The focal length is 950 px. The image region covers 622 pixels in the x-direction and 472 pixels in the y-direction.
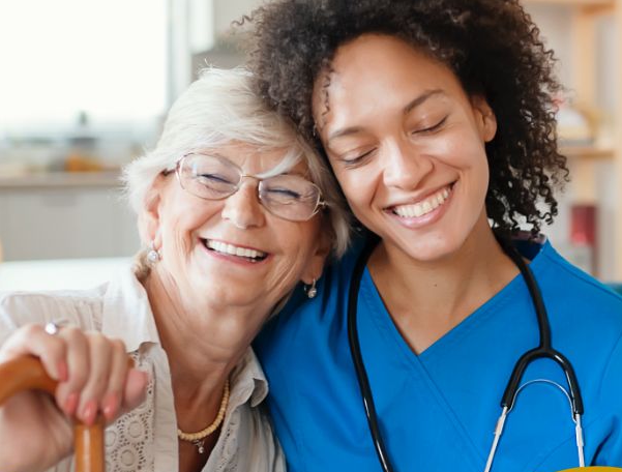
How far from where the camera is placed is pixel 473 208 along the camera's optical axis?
1338mm

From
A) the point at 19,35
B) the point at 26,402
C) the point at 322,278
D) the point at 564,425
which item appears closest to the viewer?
the point at 26,402

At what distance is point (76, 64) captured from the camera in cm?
563

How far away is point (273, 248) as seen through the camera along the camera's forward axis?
138 centimetres

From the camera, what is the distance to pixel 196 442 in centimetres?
146

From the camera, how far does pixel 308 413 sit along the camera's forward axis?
1466 mm

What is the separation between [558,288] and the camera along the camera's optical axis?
55.6 inches

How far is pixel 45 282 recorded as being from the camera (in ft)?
7.81

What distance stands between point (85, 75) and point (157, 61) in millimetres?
435

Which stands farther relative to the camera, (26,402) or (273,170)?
(273,170)

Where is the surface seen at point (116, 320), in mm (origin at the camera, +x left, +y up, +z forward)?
(279, -121, 1362)

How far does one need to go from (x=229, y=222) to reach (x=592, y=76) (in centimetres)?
415

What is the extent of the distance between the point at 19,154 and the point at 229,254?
4.56 m

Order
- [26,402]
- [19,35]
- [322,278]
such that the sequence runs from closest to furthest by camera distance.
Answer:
[26,402] < [322,278] < [19,35]

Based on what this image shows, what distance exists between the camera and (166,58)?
5727mm

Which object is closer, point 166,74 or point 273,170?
point 273,170

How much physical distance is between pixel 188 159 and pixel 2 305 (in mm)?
328

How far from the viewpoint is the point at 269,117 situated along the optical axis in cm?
139

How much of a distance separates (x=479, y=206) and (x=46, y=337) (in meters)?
0.69

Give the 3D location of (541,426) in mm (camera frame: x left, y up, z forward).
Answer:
(-323, -267, 1327)

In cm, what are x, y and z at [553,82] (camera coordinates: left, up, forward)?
(-40, 25, 157)

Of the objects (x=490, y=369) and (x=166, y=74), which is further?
(x=166, y=74)

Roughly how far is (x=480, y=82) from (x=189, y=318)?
0.55m
